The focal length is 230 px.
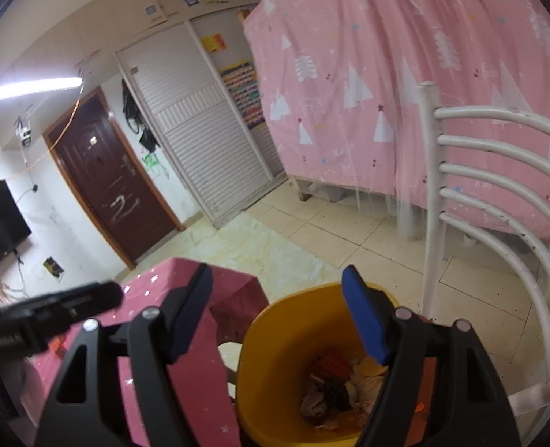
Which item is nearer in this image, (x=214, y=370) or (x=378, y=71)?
(x=214, y=370)

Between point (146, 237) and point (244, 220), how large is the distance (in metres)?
1.322

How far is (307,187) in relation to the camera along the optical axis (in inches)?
70.86

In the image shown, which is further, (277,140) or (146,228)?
(146,228)

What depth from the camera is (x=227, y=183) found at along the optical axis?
2081 mm

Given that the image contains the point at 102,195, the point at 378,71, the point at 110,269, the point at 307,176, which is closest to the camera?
the point at 378,71

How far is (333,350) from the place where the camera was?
36.7 centimetres

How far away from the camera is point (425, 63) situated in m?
0.530

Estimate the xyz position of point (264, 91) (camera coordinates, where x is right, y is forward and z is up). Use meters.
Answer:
(-0.075, 1.399, 0.932)

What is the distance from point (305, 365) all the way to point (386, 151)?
913 mm

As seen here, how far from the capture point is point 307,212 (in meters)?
1.690

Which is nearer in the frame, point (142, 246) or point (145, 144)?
point (145, 144)

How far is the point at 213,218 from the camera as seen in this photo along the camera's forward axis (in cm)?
211.4

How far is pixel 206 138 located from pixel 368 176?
1449 millimetres

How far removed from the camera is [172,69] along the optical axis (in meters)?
1.503

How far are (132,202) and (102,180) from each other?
46.9 centimetres

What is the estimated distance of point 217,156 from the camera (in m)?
1.954

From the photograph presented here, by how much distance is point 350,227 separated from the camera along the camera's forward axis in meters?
1.350

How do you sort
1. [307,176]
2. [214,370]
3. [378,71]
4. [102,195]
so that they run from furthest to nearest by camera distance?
[102,195] > [307,176] > [378,71] > [214,370]

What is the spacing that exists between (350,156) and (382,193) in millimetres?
264

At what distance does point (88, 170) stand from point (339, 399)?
2.860 m

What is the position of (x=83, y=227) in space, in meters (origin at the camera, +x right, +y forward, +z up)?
(-2.235, 1.919, -0.072)

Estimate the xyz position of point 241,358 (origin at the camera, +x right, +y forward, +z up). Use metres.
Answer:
(-0.044, 0.257, -0.178)
